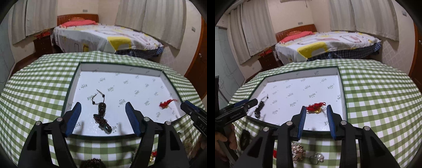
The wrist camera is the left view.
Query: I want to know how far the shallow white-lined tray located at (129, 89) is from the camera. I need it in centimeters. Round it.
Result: ~22 centimeters.
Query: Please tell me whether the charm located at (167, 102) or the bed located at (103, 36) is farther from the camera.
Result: The bed.
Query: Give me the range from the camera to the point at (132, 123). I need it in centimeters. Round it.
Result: ~8 centimeters.
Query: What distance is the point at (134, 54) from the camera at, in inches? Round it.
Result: ~24 inches.
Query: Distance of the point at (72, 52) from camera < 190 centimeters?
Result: Yes.
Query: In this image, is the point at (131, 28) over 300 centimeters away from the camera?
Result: No.
